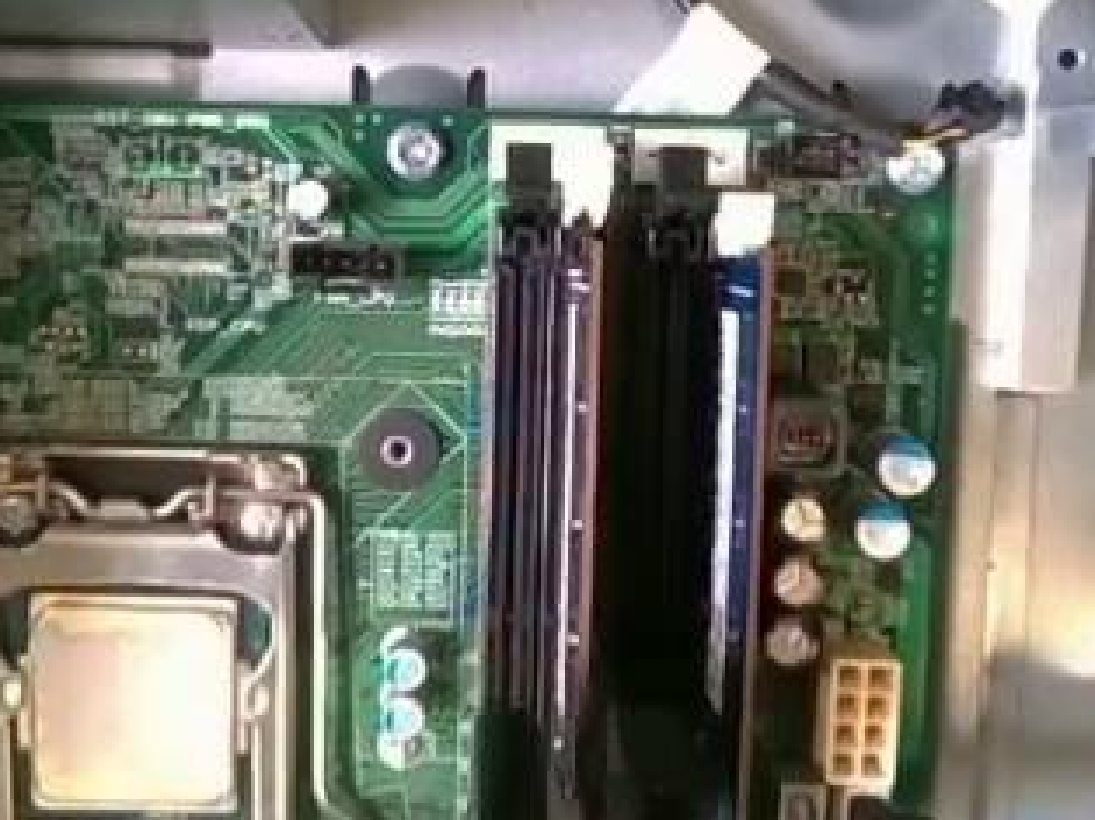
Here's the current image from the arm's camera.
gripper aperture needed for the square silver processor chip? (Unit: centimeters) No need to be exact. Leave out the unit.
Answer: 3
